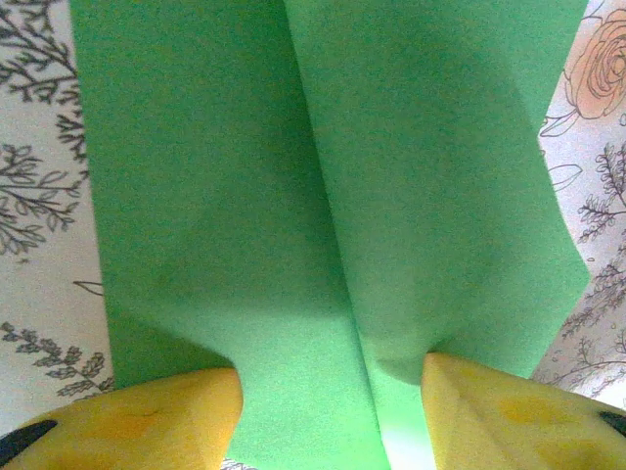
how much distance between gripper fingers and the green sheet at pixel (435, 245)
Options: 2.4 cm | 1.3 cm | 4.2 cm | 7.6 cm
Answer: 4.2 cm
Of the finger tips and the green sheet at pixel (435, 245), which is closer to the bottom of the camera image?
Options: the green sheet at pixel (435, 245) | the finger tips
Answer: the finger tips
